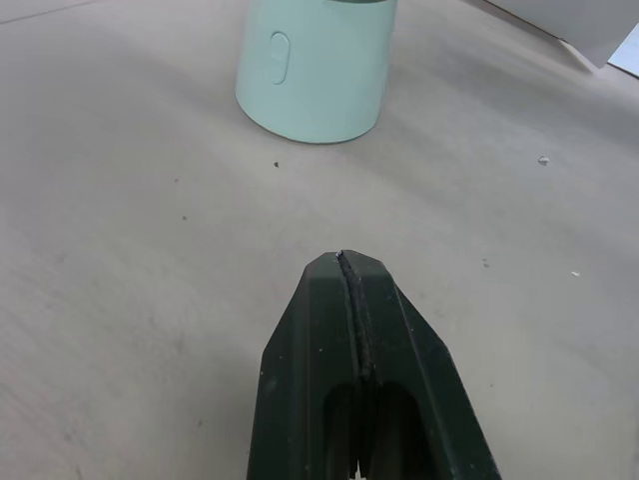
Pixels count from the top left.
- What's the depth to point [442, 78]?
- 10.5 in from the camera.
- How far from point [188, 143] is the oval switch at [281, 56]?
- Around 2.3 in, point to point.
- Can you tell me which is farther away, point [556, 60] or point [488, 214]?
- Point [556, 60] is the more distant one.
- Estimate the true distance between point [488, 214] and point [556, 60].
- About 8.7 in.
- How much distance separates the camera from the oval switch at [281, 56]?
- The oval switch at [281, 56] sits about 6.7 in away.
- Distance from camera: which is greater, point [567, 86] or point [197, 449]?
- Farther: point [567, 86]
